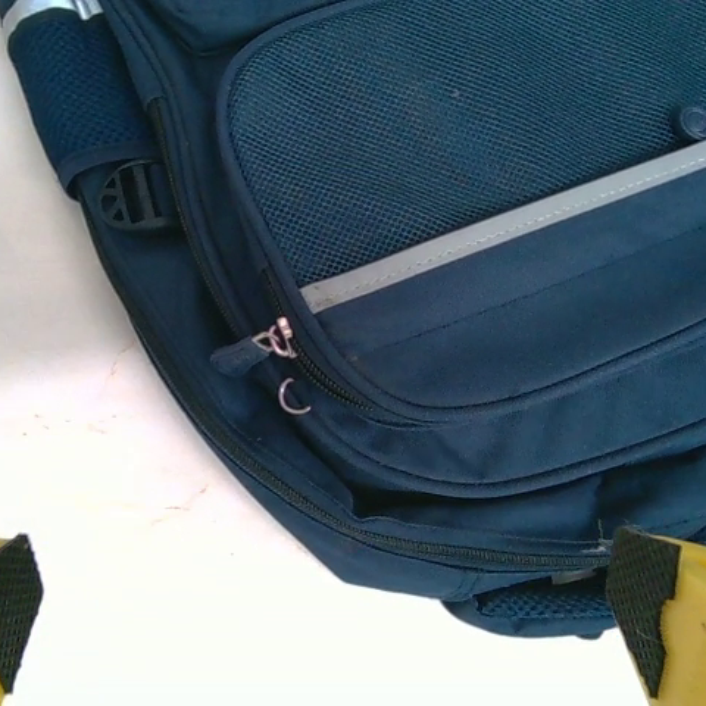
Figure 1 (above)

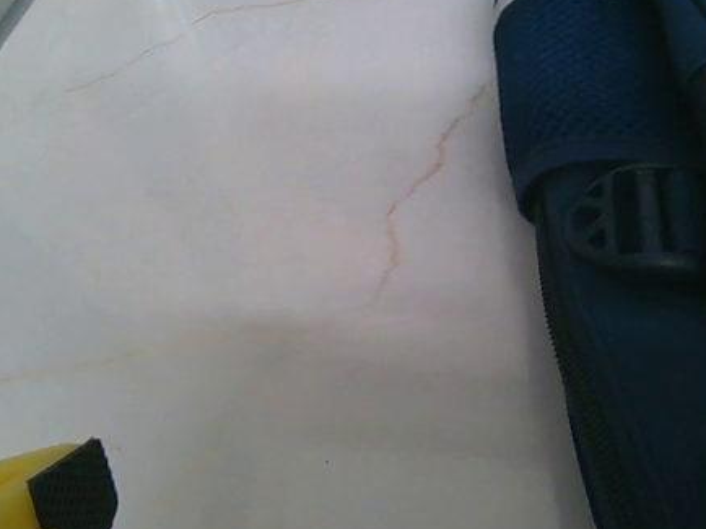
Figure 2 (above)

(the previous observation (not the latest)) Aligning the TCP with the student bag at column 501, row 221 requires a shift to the right.
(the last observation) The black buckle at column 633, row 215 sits 0.09m from the gripper's fingertips.
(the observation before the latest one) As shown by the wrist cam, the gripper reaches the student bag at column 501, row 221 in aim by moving up.
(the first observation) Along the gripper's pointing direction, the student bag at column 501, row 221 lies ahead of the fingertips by 0.13m.
